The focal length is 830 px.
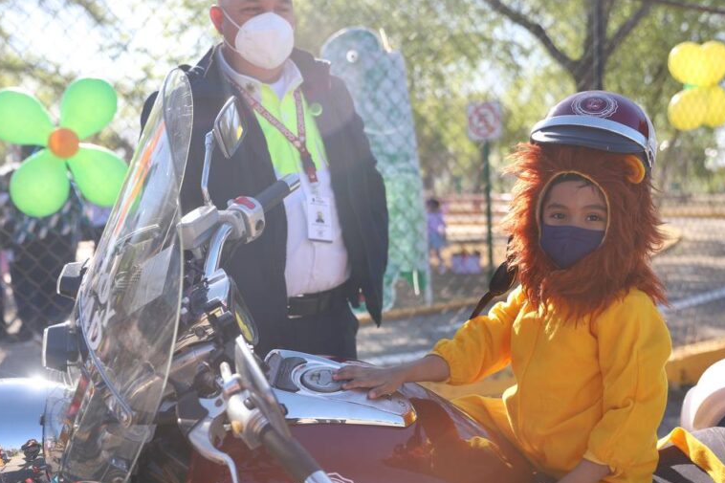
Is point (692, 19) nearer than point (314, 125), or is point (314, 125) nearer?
point (314, 125)

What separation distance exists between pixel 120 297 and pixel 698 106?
6238 mm

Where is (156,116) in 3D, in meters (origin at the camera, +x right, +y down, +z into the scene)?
(-0.37, -0.22, 1.51)

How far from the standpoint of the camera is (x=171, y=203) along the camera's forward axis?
1.33 metres

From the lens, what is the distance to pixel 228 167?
8.56 feet

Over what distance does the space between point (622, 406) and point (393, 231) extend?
6.45 metres

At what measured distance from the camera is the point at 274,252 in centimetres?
261

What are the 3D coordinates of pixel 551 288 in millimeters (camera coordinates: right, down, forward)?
(412, 102, 1793)

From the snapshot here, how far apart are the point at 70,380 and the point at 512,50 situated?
12899 millimetres

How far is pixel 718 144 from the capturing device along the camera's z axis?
1095 centimetres

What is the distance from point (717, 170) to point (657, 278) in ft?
46.5

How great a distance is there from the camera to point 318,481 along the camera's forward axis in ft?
3.62

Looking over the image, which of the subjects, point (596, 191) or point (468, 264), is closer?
point (596, 191)

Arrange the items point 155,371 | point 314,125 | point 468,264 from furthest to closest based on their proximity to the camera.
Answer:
point 468,264 > point 314,125 > point 155,371

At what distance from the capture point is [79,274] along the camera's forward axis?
1.67m

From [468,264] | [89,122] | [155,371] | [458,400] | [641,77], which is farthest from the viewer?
[641,77]

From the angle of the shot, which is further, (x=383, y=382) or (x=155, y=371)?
(x=383, y=382)

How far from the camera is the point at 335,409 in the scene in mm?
1513

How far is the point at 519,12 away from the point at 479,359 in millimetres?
10469

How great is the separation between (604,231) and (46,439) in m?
1.17

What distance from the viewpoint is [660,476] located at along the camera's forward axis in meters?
1.77

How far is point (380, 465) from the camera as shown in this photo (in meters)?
1.49

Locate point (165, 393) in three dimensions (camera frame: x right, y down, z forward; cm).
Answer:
(-34, 26, 144)
